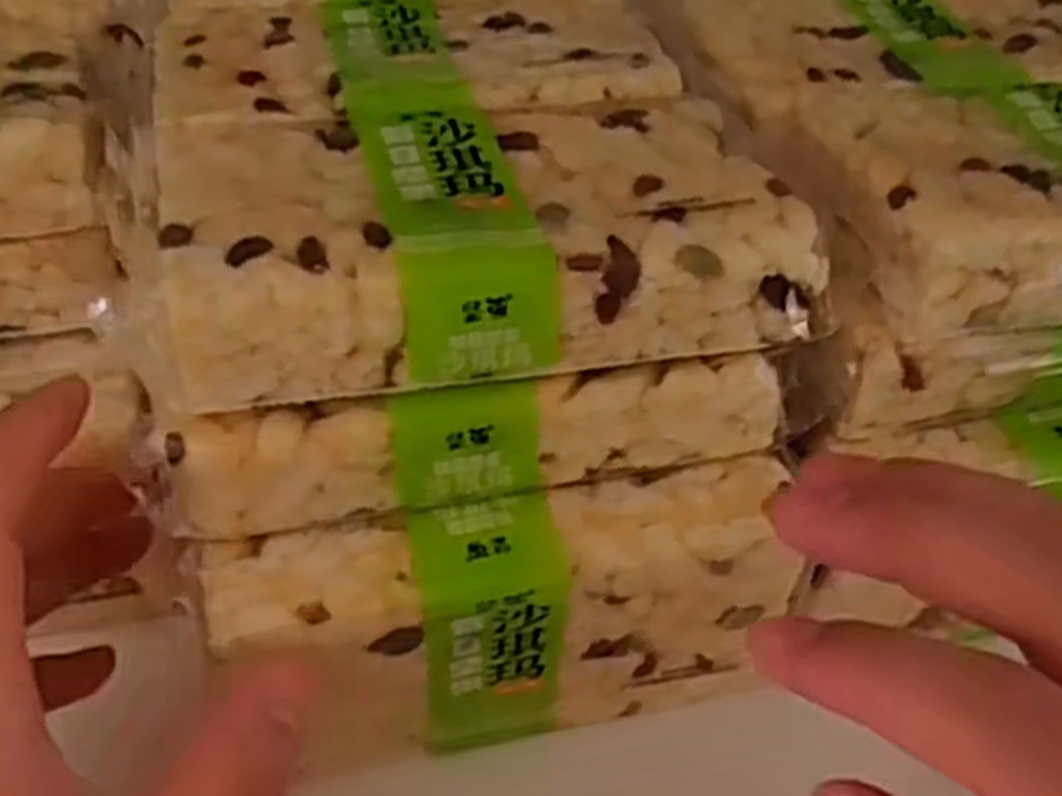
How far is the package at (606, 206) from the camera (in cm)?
28.6
